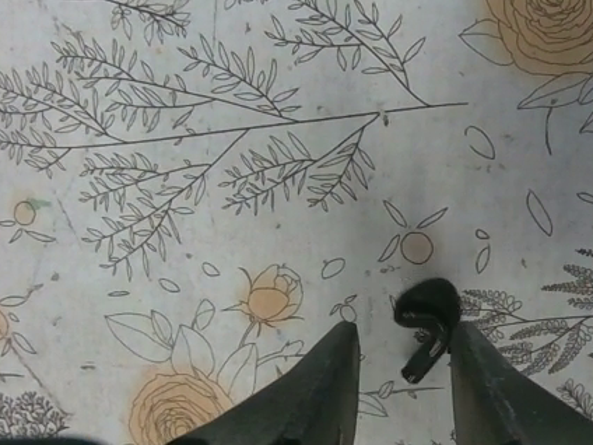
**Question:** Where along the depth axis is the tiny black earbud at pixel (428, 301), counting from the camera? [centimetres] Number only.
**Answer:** 16.6

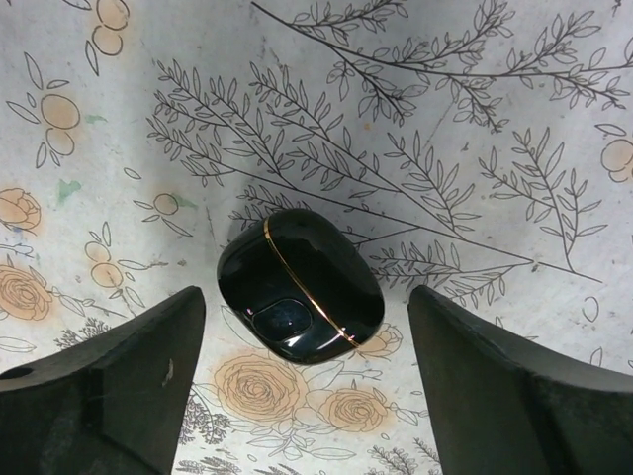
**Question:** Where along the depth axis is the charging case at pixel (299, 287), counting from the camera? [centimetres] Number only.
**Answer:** 12.6

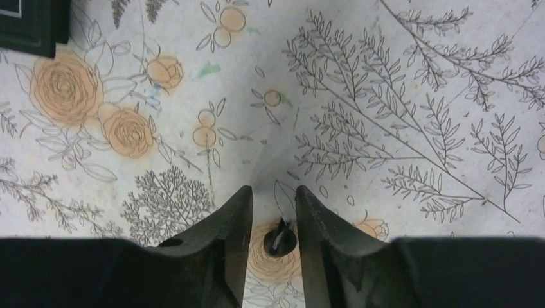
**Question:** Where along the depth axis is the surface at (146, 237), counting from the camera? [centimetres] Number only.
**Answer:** 16.6

